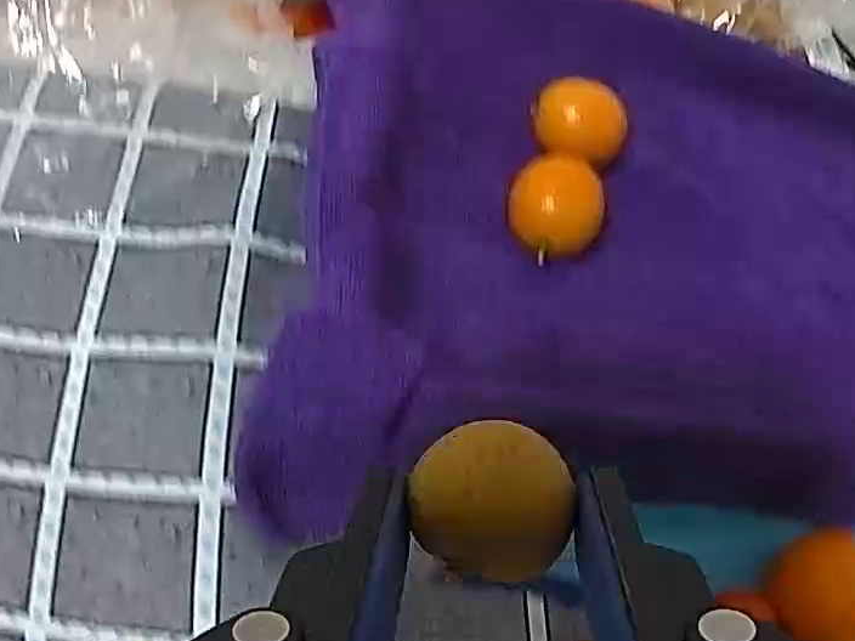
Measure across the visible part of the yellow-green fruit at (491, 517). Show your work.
Real span ≈ 2.6 cm
Edges: (491, 420), (491, 580)
Span in the image = 580 - 420 = 160 px
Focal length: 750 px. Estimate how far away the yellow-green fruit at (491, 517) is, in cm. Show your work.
Depth = focal length × real span / span in the image = 750 × 2.6 / 160 = 12.2 cm
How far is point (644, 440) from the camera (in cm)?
18.7
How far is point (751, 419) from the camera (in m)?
0.197
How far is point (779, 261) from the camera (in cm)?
28.9
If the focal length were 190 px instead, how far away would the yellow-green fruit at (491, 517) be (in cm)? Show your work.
Depth = focal length × real span / span in the image = 190 × 2.6 / 160 = 3.1 cm
